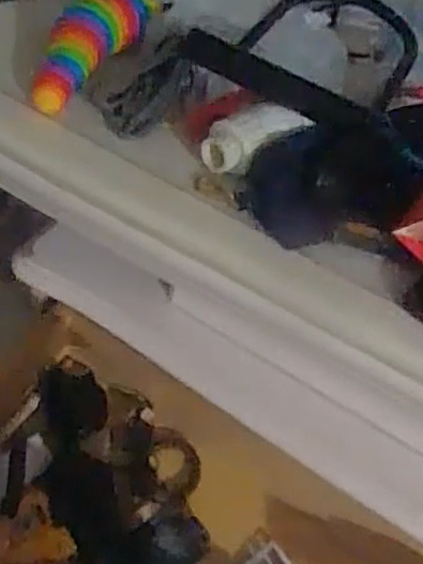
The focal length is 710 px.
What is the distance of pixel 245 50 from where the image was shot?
51.8cm

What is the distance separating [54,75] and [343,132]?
0.704 ft

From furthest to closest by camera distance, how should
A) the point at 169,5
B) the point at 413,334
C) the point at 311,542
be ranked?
the point at 311,542
the point at 169,5
the point at 413,334

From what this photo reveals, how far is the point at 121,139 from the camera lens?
49.6cm

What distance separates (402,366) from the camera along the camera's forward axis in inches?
17.52

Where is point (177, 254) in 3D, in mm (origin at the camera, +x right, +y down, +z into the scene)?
(-23, -19, 472)

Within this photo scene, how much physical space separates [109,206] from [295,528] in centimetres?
33.5

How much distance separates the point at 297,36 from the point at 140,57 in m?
0.119

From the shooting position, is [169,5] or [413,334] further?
[169,5]

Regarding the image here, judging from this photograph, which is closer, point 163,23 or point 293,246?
point 293,246

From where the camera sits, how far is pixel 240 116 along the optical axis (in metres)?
0.485

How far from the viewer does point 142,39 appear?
54.2 cm

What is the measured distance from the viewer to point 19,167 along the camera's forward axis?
0.491m

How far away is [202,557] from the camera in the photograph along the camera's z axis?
624mm

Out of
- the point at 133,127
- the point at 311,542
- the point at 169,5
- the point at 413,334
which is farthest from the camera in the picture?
the point at 311,542

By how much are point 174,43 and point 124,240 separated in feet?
0.533

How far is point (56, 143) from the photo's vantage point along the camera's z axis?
1.596ft

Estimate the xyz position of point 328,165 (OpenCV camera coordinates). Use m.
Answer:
(0.079, -0.081, 0.490)

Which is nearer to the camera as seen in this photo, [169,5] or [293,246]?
[293,246]

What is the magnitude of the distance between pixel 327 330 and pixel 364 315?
0.080 ft

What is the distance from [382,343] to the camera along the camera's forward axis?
448 millimetres

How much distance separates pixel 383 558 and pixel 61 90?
1.490 feet

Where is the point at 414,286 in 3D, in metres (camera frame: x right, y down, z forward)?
(0.124, 0.001, 0.454)
